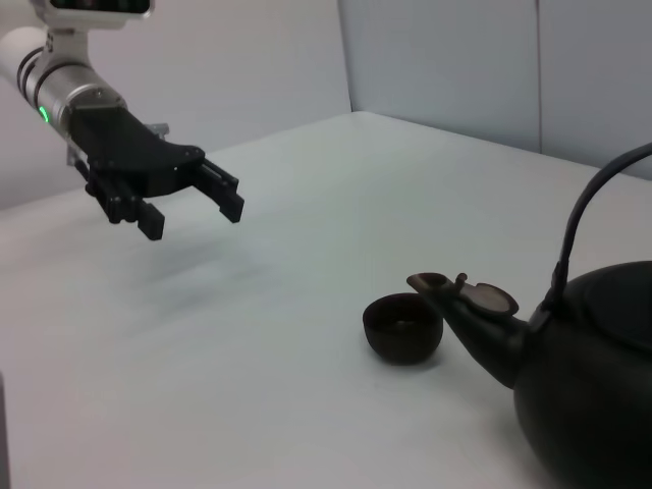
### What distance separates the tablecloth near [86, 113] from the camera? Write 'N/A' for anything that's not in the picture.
N/A

### What is the Euclidean distance between the point at [547, 281] and the teacup near [404, 326]? Write 'N/A' for anything that's not in the picture.
around 129 millimeters

### Verify: the point at [101, 282] has smaller depth from the camera than the teapot near [581, 372]. Reply YES or NO. Write 'N/A' for anything that's not in the picture.
NO

